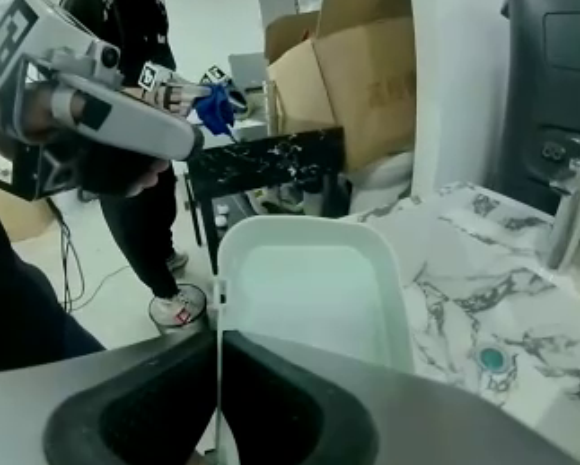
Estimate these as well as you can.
**Depth reading at the point at column 449, row 254, in centimetres? Roughly is fine.**
about 47 cm

**I want to know how far the point at column 15, row 223 is from the camera. Report lengths in centimetres. Roughly is fine.**
about 181 cm

**Can you tell if the point at column 338, row 173 is closer to the camera than the point at column 254, row 83? Answer yes or no.**
yes

**Estimate depth: the point at column 90, row 307. Report lengths in centimetres. Roughly is fine.**
about 132 cm

**the depth at the point at column 47, row 36, in centimetres? Roughly is fine.**
about 11 cm

**How far into the scene is the point at column 144, row 115, counting from the camera, in centimetres? Roughly is fine.**
about 14 cm

